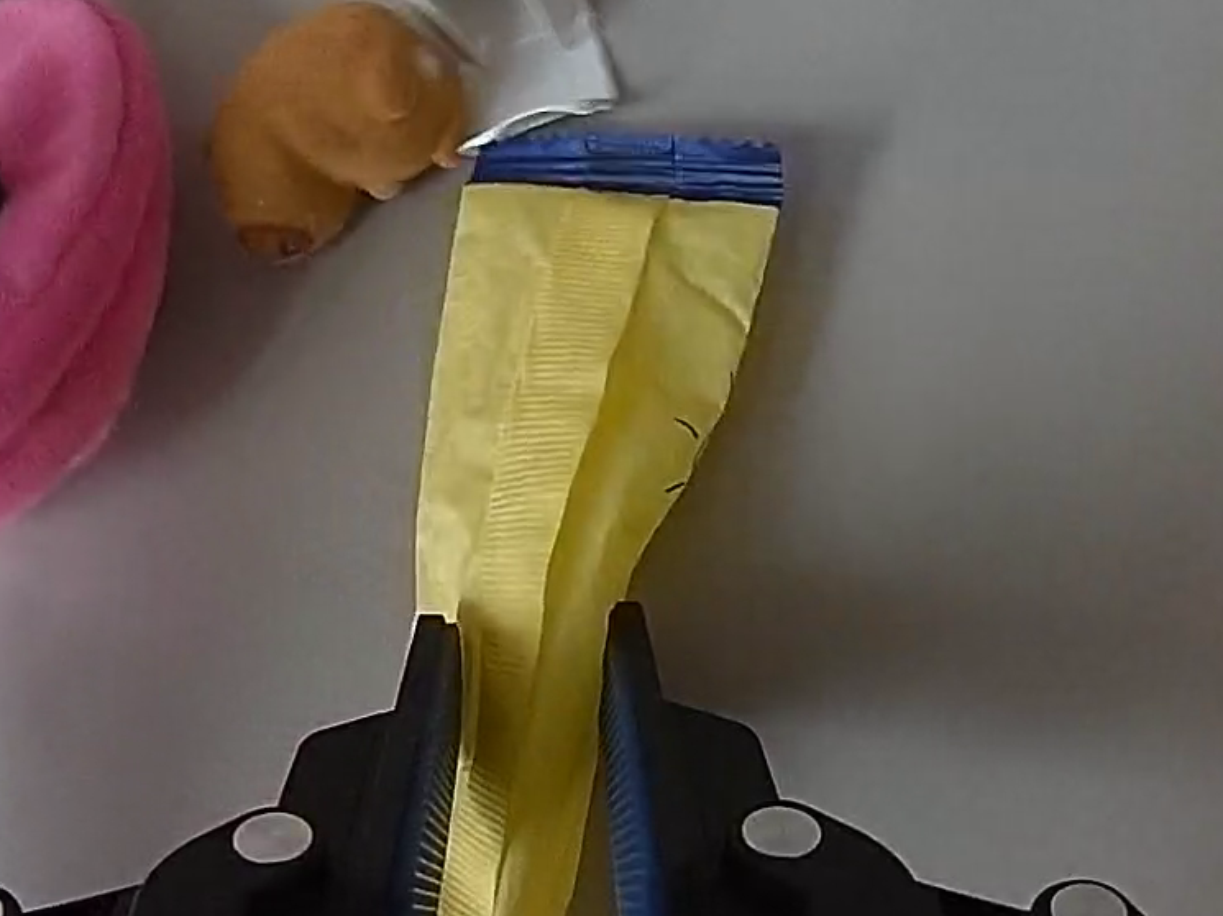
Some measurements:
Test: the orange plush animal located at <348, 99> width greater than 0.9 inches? yes
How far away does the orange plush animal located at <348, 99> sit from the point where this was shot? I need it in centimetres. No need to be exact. I'd say 15 centimetres.
